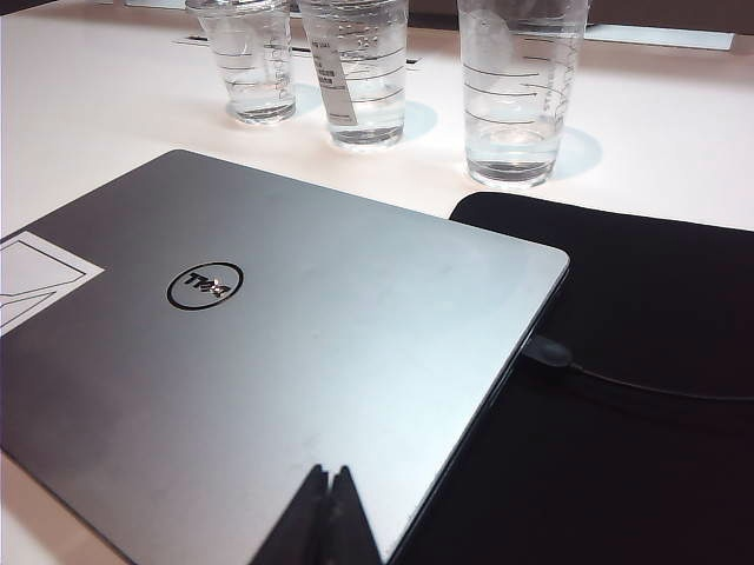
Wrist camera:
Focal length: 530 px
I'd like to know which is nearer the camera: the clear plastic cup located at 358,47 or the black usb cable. Should be the black usb cable.
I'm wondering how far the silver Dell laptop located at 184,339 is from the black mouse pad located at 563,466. It comes to 17.8 centimeters.
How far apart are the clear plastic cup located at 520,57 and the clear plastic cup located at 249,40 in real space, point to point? It's about 24.6 centimeters.
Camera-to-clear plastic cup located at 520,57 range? The depth is 32.2 centimeters.
